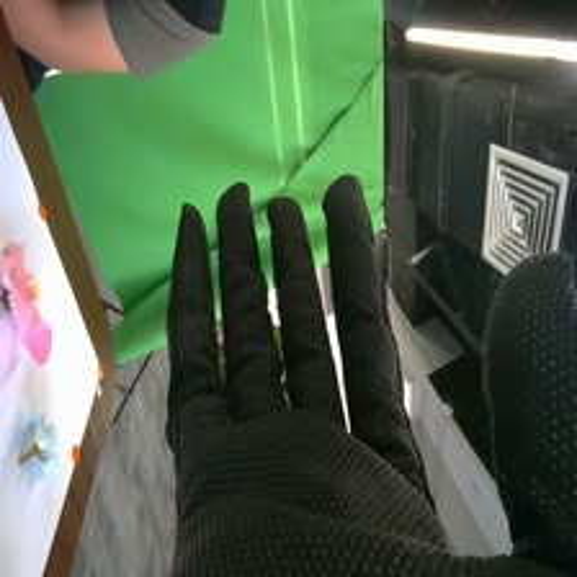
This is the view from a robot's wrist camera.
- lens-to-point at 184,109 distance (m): 1.13
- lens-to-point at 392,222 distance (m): 2.48
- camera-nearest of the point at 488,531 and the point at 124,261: point at 124,261
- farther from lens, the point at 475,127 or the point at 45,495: point at 475,127
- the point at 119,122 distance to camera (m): 1.10
